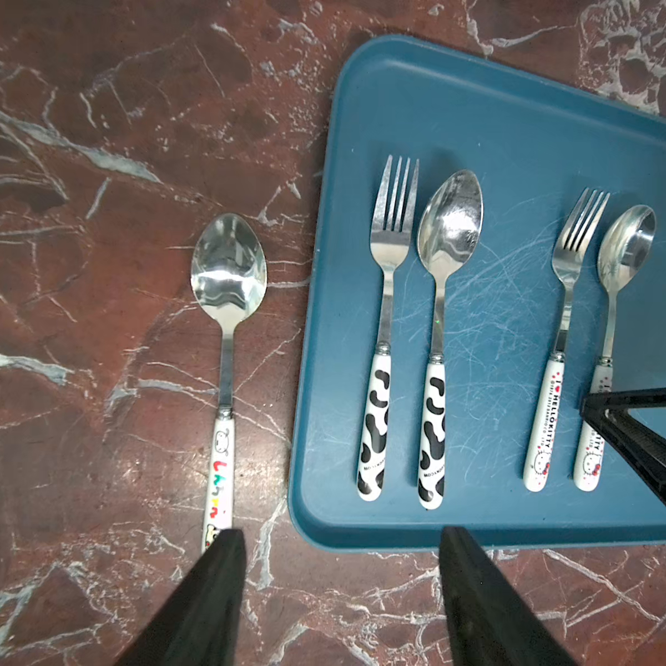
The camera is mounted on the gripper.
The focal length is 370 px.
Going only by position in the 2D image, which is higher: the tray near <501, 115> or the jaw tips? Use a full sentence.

The tray near <501, 115> is higher in the 2D image.

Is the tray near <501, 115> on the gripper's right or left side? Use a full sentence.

To bring the tool in line with the tray near <501, 115>, nudge it right.

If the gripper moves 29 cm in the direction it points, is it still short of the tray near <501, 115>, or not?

nope

